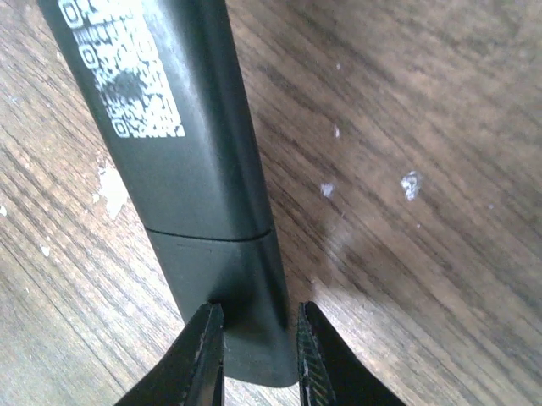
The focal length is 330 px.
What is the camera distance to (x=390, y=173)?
0.094 metres

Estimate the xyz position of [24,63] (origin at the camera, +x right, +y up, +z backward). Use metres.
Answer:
(-0.105, 0.060, -0.140)

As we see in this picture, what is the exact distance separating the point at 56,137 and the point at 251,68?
0.095m

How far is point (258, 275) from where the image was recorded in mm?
81

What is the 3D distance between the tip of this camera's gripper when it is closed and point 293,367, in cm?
1.7

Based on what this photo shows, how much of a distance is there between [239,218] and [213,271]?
19 millimetres

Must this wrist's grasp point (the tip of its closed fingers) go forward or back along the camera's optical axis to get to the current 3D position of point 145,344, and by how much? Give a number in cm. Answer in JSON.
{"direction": "forward", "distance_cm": 5.1}

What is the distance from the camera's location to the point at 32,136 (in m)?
0.147

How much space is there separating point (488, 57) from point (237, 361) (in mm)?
108

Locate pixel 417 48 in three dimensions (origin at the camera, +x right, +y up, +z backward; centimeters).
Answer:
(3.9, 4.1, -8.6)

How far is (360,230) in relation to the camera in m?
0.101

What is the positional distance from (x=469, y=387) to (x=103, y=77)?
0.127 meters

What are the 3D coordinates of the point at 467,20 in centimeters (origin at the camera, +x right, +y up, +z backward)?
(4.9, 4.5, -8.1)

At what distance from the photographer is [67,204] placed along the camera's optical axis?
14.7 cm

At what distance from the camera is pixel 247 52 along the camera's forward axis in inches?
4.06

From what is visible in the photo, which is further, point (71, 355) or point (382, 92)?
point (71, 355)

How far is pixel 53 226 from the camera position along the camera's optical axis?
0.504 ft

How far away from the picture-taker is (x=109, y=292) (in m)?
0.148

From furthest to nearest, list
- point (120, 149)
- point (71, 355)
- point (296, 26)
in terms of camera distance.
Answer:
point (71, 355)
point (296, 26)
point (120, 149)

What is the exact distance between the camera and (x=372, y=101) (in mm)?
93

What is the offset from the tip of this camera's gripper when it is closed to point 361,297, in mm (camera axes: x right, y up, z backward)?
(28, 4, -10)

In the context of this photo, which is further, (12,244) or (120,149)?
(12,244)

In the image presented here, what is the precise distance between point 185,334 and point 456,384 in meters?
0.084

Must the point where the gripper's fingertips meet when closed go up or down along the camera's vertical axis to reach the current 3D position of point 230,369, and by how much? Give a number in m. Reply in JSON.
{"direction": "down", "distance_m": 0.019}

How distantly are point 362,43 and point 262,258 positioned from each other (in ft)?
0.212

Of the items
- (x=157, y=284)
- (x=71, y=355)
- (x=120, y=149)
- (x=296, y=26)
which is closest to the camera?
(x=120, y=149)
